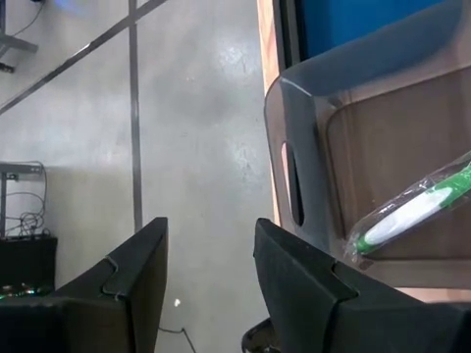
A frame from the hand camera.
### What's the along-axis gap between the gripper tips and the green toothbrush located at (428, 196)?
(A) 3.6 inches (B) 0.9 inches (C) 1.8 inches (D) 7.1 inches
(A)

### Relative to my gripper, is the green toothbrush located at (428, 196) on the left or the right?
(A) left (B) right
(B)

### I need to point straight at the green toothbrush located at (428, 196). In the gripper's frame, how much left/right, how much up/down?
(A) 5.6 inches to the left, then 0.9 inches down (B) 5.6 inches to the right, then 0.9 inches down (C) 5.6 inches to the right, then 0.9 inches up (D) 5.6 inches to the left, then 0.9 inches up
(B)

